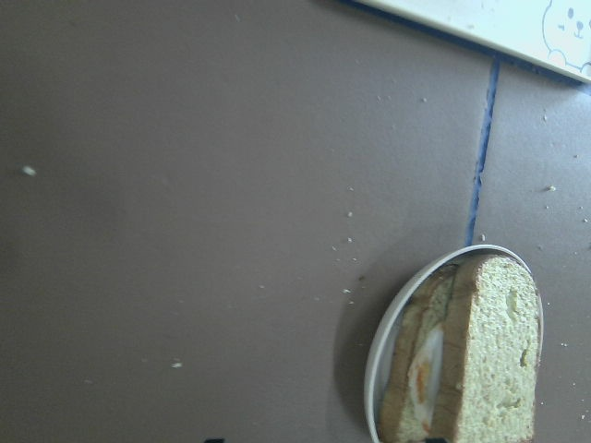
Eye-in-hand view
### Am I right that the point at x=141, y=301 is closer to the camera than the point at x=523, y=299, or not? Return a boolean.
true

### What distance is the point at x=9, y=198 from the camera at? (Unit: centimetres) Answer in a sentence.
The point at x=9, y=198 lies at roughly 21.1 cm from the camera.

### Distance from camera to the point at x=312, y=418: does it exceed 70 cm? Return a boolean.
false

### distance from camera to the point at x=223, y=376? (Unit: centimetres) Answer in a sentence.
The point at x=223, y=376 lies at roughly 27.8 cm from the camera.

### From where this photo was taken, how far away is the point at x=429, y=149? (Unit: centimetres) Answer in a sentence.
In camera coordinates, the point at x=429, y=149 has a depth of 33.9 cm.

